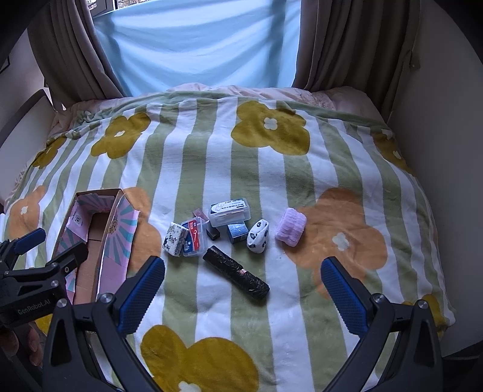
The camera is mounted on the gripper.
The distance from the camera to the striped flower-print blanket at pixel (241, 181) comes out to 46 centimetres.
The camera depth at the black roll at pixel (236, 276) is 34 centimetres.
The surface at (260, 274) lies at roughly 36 centimetres from the camera.
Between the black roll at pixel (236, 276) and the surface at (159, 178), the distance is 34 centimetres.
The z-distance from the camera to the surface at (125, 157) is 50 centimetres.
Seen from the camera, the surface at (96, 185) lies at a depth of 45 centimetres.
